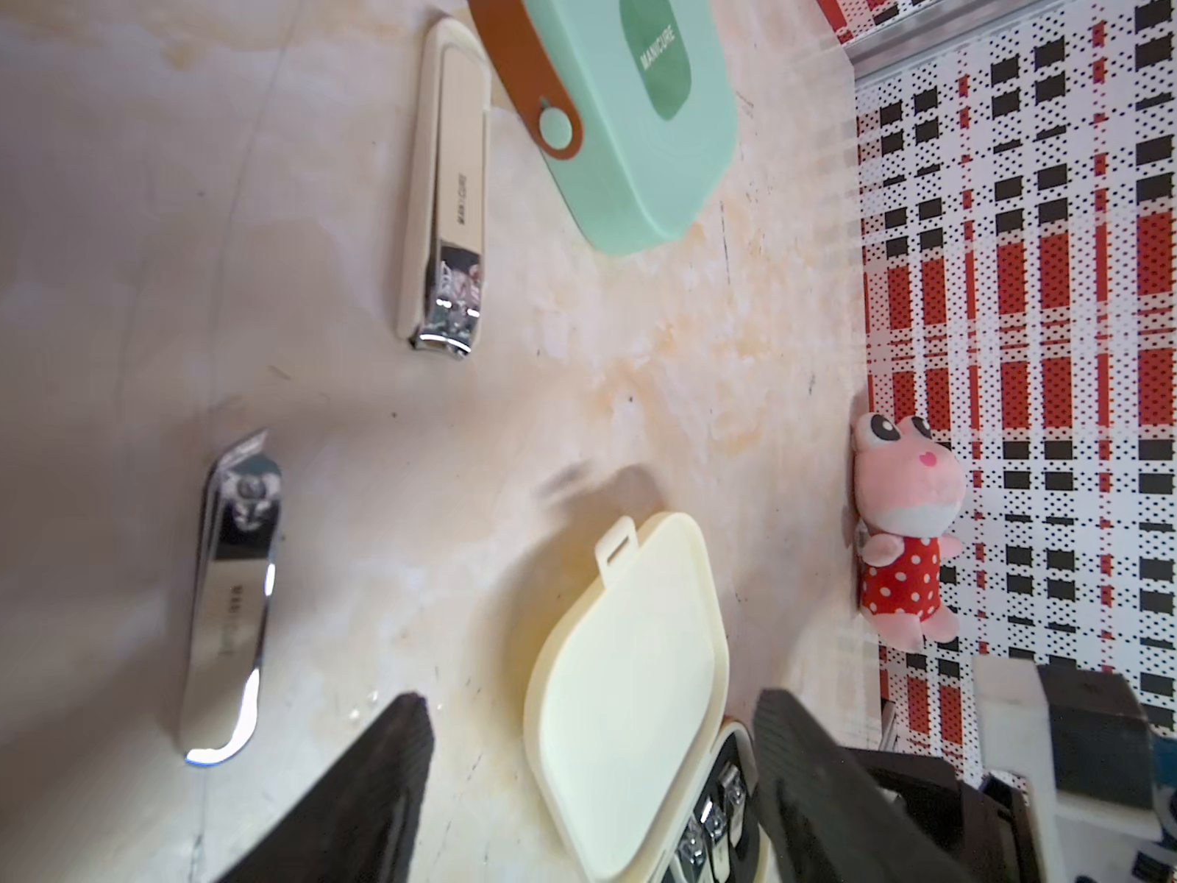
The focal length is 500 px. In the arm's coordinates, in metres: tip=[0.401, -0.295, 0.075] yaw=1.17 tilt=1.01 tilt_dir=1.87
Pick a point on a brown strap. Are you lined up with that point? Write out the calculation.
Brown strap: at (527, 77)
Where the gripper would land if it went straight down: (423, 656)
Offset right in the picture ≈ 0.018 m
Offset up in the picture ≈ 0.157 m
Picture right, in the arm's axes = (cos(yaw), sin(yaw)) = (cos(1.17), sin(1.17)) = (0.390, 0.921)
Picture up, in the arm's axes = (-sin(yaw), cos(yaw)) = (-0.921, 0.390)
Move = offset right * picture right + offset up * picture up = 0.018 * (0.390, 0.921) + 0.157 * (-0.921, 0.390) = (-0.138, 0.078) m
Target = tip + move = (0.401, -0.295) + (-0.138, 0.078) = (0.263, -0.217) m
Length of the move = sqrt((-0.138)^2 + 0.078^2) = 0.159 m
Lined up (within 0.02 m)? 0.159 >= 0.02, so no
